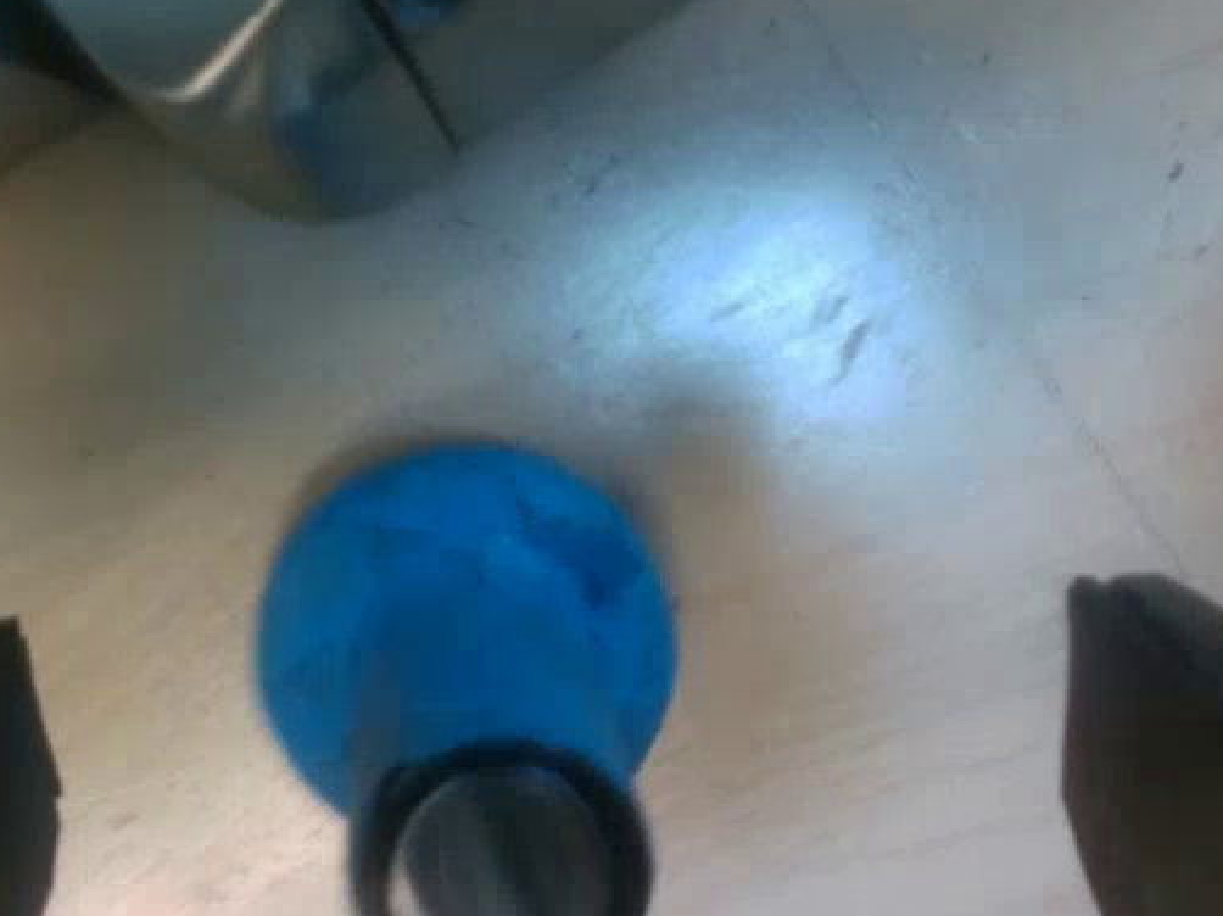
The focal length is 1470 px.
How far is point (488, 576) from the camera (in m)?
0.15
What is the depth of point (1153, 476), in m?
0.19
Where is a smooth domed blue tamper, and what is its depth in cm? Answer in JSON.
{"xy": [468, 654], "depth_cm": 13.6}
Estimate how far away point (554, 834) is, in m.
0.12
